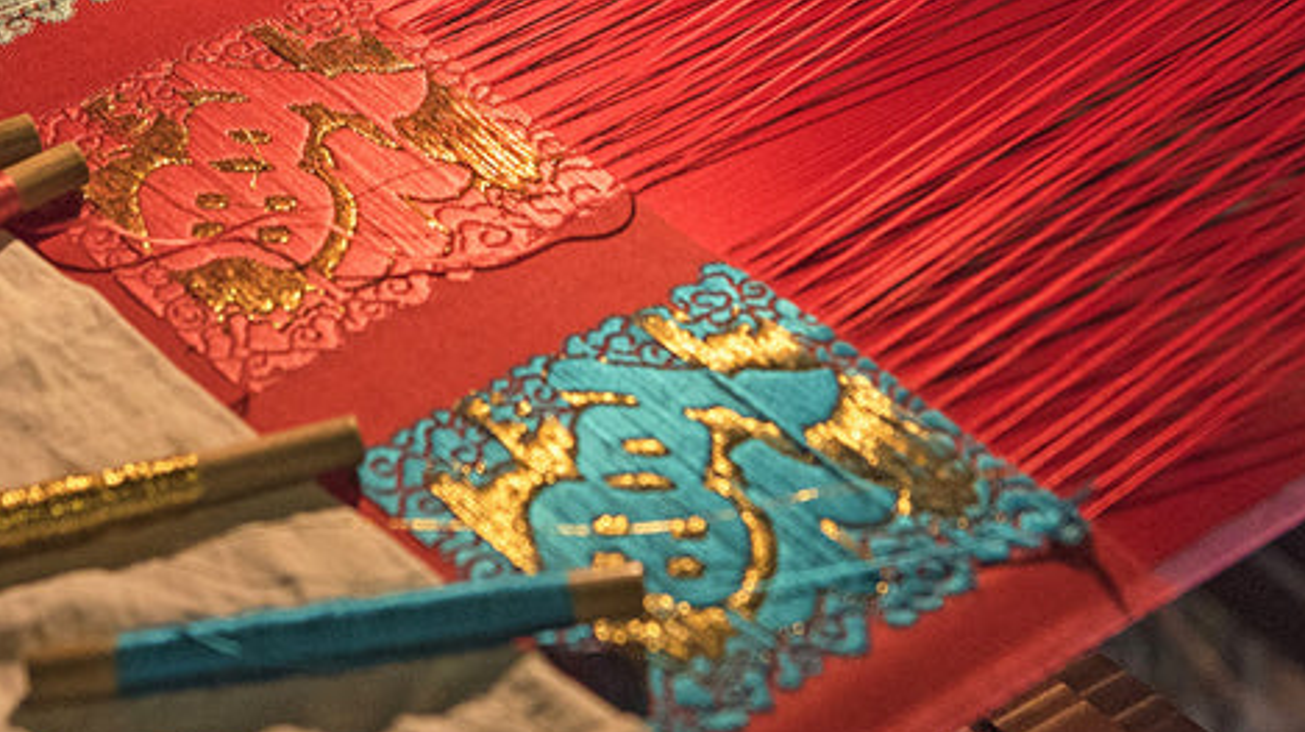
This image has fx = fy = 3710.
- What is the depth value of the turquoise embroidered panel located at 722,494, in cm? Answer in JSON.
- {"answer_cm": 73.5}
